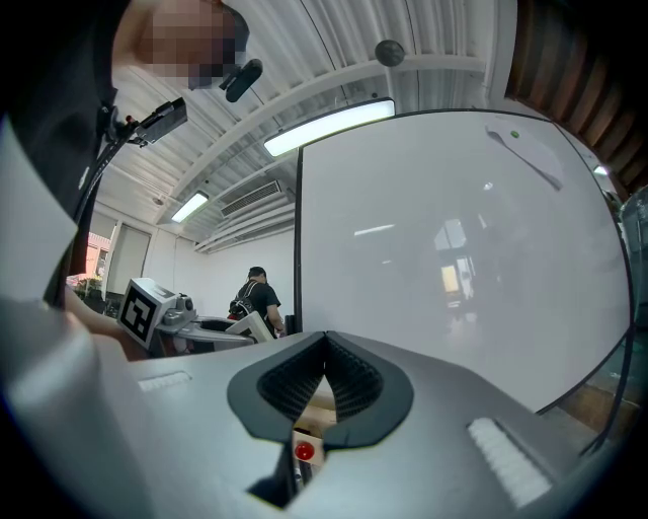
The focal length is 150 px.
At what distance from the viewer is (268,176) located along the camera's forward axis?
77.94 inches

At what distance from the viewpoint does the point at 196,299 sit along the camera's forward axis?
10.270 feet

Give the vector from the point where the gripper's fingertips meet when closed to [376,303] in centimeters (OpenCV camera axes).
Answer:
(10.3, 3.8, 17.5)

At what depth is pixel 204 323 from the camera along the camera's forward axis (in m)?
0.192

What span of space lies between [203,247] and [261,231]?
76.70 inches

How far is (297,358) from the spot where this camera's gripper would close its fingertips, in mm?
38

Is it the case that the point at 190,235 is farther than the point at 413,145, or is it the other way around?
the point at 190,235

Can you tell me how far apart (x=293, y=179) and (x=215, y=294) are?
3.087 metres

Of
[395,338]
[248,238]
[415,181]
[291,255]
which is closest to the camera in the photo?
[395,338]

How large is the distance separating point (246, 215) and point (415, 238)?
2.707 meters

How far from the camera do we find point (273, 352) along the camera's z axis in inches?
2.67

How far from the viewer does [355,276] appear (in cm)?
30.9

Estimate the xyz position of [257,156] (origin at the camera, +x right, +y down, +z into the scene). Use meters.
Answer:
(-0.866, -1.256, 1.628)

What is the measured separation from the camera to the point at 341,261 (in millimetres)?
328

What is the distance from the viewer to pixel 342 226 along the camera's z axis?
13.67 inches

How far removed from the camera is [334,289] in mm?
318

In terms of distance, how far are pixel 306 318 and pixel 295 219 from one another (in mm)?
254

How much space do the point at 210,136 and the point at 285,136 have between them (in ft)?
3.454

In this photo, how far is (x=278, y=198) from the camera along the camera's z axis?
2.127 meters

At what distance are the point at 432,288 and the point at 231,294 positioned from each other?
350.6 centimetres

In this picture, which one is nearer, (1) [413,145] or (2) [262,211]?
(1) [413,145]

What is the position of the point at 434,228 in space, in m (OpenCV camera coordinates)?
(0.221, -0.057, 0.271)

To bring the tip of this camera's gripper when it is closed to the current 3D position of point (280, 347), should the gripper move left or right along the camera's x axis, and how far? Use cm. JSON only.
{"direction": "left", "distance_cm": 1.8}

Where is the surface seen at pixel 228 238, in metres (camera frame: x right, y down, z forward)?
(-2.038, -0.368, 2.843)

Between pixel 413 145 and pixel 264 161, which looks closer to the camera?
pixel 413 145

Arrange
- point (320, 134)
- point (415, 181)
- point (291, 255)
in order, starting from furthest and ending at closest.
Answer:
point (291, 255) → point (320, 134) → point (415, 181)

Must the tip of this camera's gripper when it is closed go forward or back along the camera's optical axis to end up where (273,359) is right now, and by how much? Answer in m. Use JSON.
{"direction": "back", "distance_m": 0.045}
